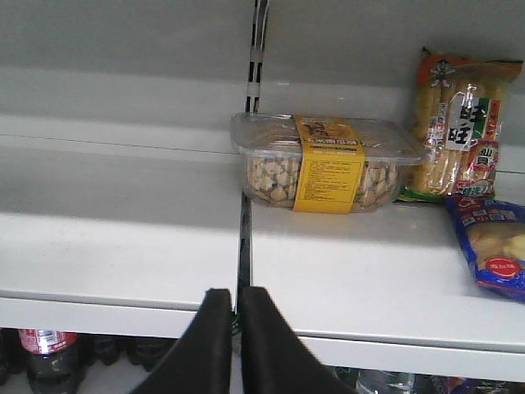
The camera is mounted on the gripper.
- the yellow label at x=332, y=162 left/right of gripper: right
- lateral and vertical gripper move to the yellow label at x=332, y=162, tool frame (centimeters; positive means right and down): 12, 7
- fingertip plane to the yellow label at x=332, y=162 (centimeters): 41
